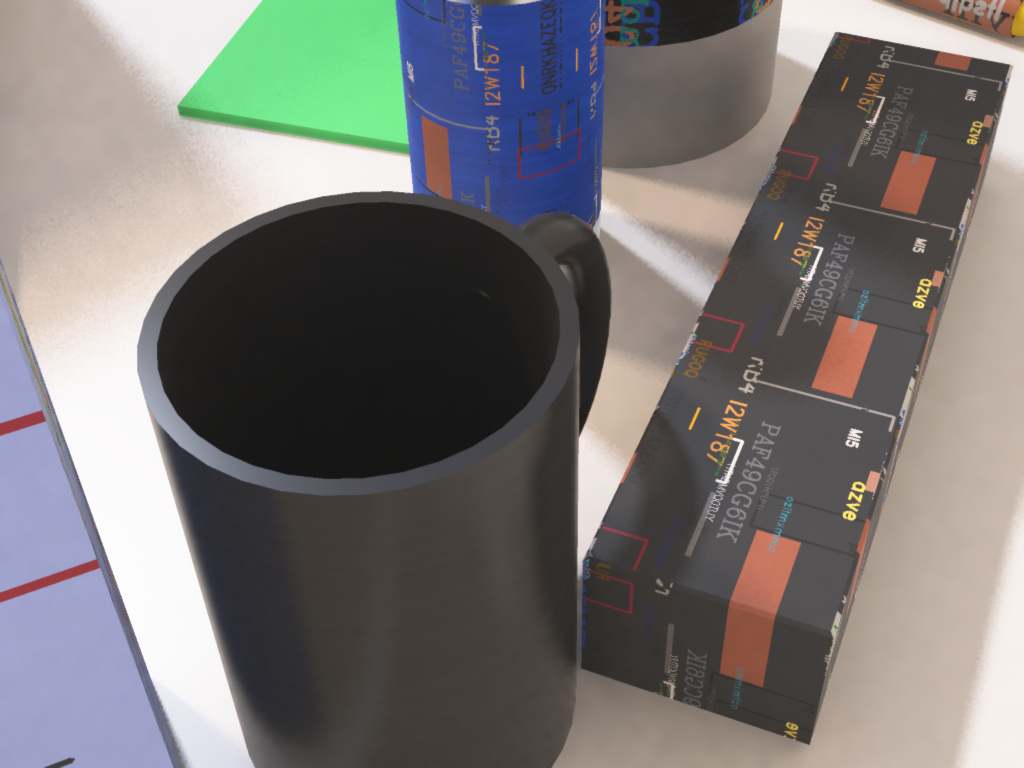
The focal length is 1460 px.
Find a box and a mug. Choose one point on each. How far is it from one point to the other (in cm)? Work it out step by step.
Box: pixel (795, 395), depth: about 29.9 cm
Mug: pixel (372, 385), depth: about 27.7 cm
Gap across the image: about 8.5 cm
Depth gap = 29.9 - 27.7 = 2.2 cm
Distance = sqrt(gap across the image^2 + depth gap^2) = sqrt(8.5^2 + 2.2^2) = 8.8 cm
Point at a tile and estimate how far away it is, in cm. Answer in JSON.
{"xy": [310, 74], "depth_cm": 44.7}
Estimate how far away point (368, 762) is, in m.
0.25
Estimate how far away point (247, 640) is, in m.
0.24
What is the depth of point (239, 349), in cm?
25.4
